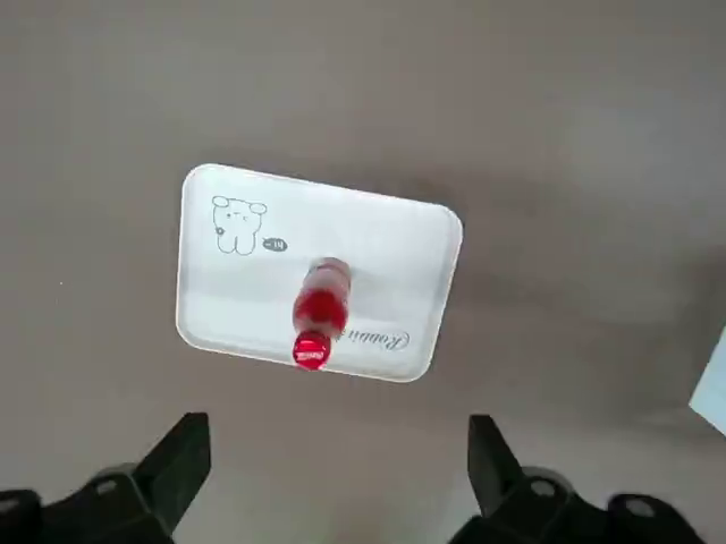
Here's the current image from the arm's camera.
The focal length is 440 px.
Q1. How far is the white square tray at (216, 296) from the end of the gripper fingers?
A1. Roughly 40.1 cm.

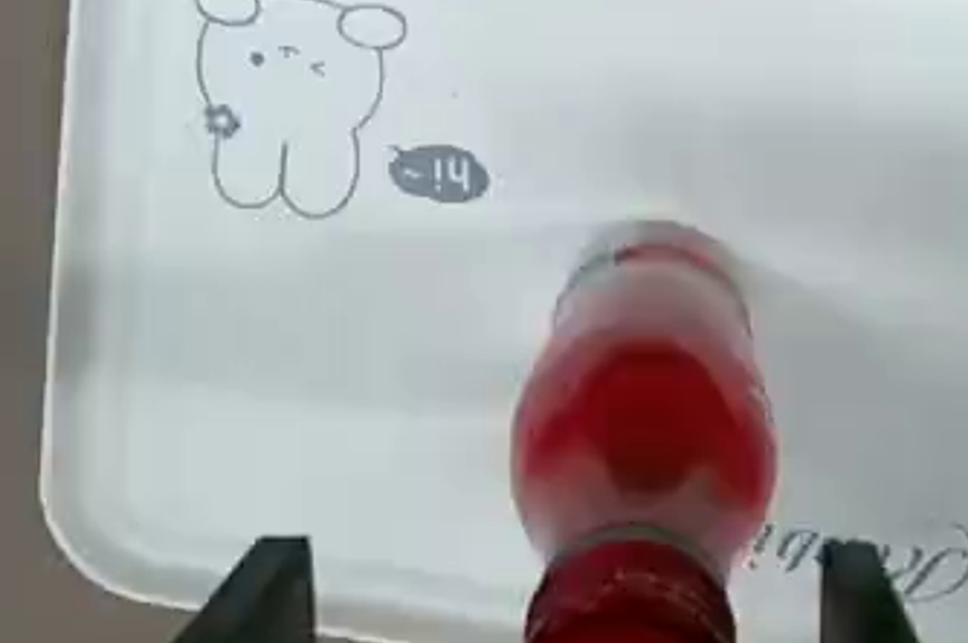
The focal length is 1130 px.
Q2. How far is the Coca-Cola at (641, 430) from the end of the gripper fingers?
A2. Roughly 3.8 cm.

